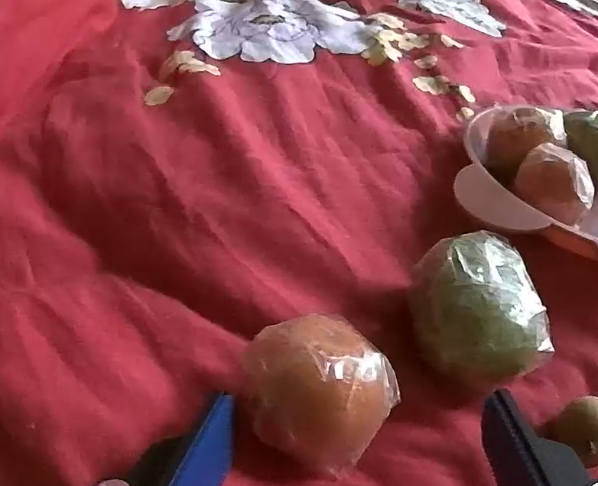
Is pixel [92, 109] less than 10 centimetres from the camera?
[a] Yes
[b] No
[b] No
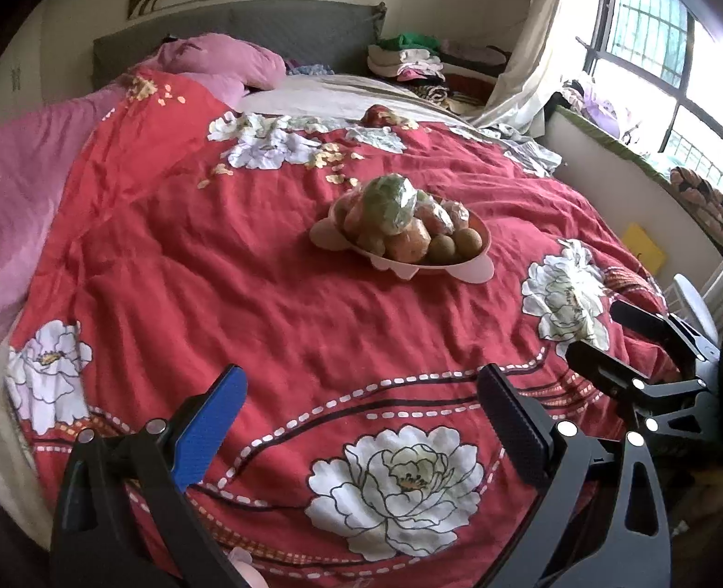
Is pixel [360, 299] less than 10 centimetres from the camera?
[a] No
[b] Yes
[a] No
